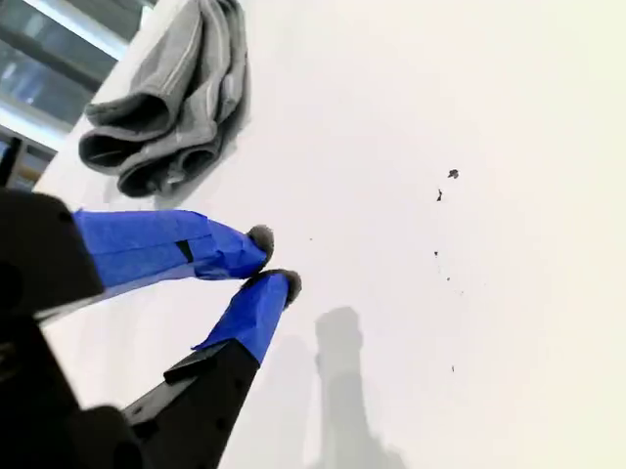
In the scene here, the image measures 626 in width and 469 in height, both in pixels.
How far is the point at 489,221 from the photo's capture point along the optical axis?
0.133 m

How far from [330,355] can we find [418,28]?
13.9cm

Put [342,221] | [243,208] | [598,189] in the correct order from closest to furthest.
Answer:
[598,189], [342,221], [243,208]

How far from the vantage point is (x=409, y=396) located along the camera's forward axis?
0.131m

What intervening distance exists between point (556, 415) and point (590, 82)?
0.300 ft

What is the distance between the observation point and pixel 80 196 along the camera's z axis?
479 millimetres

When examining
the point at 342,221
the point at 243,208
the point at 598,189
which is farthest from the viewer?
the point at 243,208

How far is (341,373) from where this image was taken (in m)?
0.151

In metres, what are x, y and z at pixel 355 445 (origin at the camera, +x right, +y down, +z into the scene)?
(0.012, 0.066, 0.138)

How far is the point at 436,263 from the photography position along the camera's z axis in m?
0.140

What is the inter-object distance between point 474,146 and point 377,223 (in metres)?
0.043

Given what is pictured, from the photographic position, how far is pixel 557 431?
0.102 metres

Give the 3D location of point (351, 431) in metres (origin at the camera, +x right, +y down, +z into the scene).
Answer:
(0.011, 0.063, 0.141)

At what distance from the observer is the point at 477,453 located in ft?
0.368

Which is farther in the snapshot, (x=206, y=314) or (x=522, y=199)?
(x=206, y=314)

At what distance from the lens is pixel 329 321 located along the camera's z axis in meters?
0.164

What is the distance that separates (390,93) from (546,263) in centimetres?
10.0

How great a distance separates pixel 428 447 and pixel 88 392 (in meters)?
0.236

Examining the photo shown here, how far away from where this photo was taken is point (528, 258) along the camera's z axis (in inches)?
4.74

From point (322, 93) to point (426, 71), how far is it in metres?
0.063

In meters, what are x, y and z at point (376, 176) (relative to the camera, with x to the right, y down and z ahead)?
(0.023, -0.023, 0.173)

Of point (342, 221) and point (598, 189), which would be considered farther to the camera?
point (342, 221)
